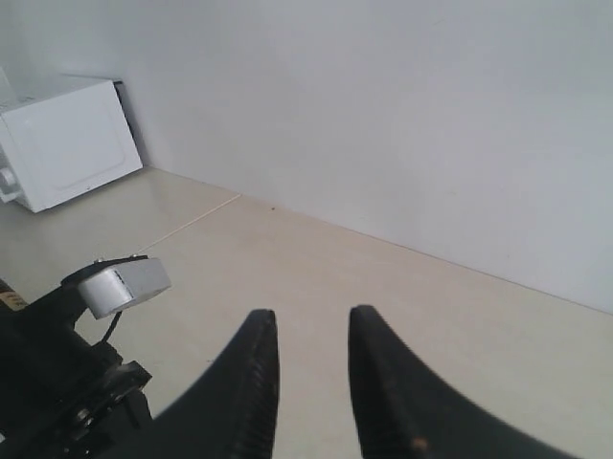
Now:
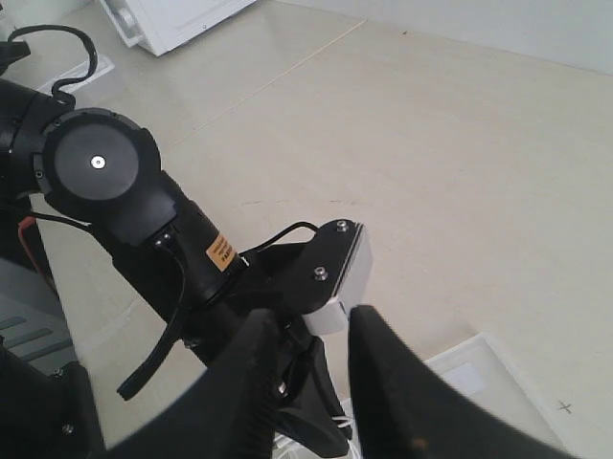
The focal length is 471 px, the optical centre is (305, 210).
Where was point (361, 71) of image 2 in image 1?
[236, 238]
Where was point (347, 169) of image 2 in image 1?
[222, 328]
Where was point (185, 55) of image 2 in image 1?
[65, 213]
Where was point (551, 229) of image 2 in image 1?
hidden
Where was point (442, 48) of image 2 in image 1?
[302, 223]
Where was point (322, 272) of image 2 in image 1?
moved
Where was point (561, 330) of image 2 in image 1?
out of view
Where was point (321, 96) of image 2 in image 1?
[200, 259]
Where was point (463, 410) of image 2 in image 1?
on the gripper
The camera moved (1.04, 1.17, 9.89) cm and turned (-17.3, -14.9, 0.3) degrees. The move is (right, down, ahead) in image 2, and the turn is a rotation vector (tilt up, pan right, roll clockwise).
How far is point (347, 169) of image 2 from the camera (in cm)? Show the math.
In image 1: (222, 328)
Lens distortion: small
Corrected for the turn = (222, 328) rotated by (17.3, 14.9, -0.3) degrees = (347, 182)
Parallax in y = 182 − 169 = 13 px
Pixels from centre = 182 − 210 = -28 px
Depth = (focal length × move down − pixels from centre × move ahead) / parallax = (471 × 1.17 − (-28) × 9.89) / 13 = (551.07 − (-276.92)) / 13 = 827.99 / 13 = 63.7 cm
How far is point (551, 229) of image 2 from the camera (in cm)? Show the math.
In image 1: hidden, so can't triangulate
Depth by eye ≈ 46.1 cm
